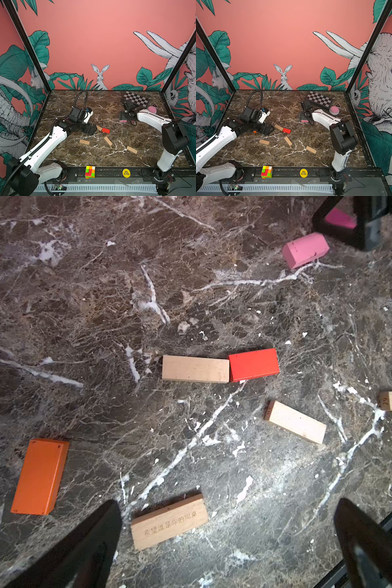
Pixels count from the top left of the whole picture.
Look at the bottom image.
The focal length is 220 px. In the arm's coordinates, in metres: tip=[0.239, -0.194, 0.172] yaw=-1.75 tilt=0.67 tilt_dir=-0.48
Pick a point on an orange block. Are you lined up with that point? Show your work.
Orange block: at (40, 477)
Spot straight below the gripper: (192, 457)
Offset right in the picture ≈ -0.139 m
Offset up in the picture ≈ -0.010 m
Picture right, in the arm's axes = (cos(yaw), sin(yaw)) = (cos(-1.75), sin(-1.75)) = (-0.178, -0.984)
Picture up, in the arm's axes = (-sin(yaw), cos(yaw)) = (0.984, -0.178)
Move = offset right × picture right + offset up × picture up = -0.139 × (-0.178, -0.984) + (-0.010) × (0.984, -0.178) = (0.015, 0.139) m
Goal = tip + move = (0.239, -0.194) + (0.015, 0.139) = (0.254, -0.055) m
Length of the move = √(0.015² + 0.139²) = 0.140 m
Lined up (within 0.02 m)? 0.140 ≥ 0.02, so no
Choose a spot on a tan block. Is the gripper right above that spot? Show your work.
Tan block: at (196, 368)
Spot straight below the gripper: (192, 457)
Offset right in the picture ≈ 0.001 m
Offset up in the picture ≈ 0.093 m
Picture right, in the arm's axes = (cos(yaw), sin(yaw)) = (cos(-1.75), sin(-1.75)) = (-0.178, -0.984)
Picture up, in the arm's axes = (-sin(yaw), cos(yaw)) = (0.984, -0.178)
Move = offset right × picture right + offset up × picture up = 0.001 × (-0.178, -0.984) + 0.093 × (0.984, -0.178) = (0.091, -0.018) m
Goal = tip + move = (0.239, -0.194) + (0.091, -0.018) = (0.330, -0.212) m
Length of the move = √(0.091² + (-0.018)²) = 0.093 m
Lined up (within 0.02 m)? 0.093 ≥ 0.02, so no
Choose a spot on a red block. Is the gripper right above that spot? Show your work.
Red block: at (253, 364)
Spot straight below the gripper: (192, 457)
Offset right in the picture ≈ 0.069 m
Offset up in the picture ≈ 0.102 m
Picture right, in the arm's axes = (cos(yaw), sin(yaw)) = (cos(-1.75), sin(-1.75)) = (-0.178, -0.984)
Picture up, in the arm's axes = (-sin(yaw), cos(yaw)) = (0.984, -0.178)
Move = offset right × picture right + offset up × picture up = 0.069 × (-0.178, -0.984) + 0.102 × (0.984, -0.178) = (0.088, -0.086) m
Goal = tip + move = (0.239, -0.194) + (0.088, -0.086) = (0.327, -0.280) m
Length of the move = √(0.088² + (-0.086)²) = 0.123 m
Lined up (within 0.02 m)? 0.123 ≥ 0.02, so no
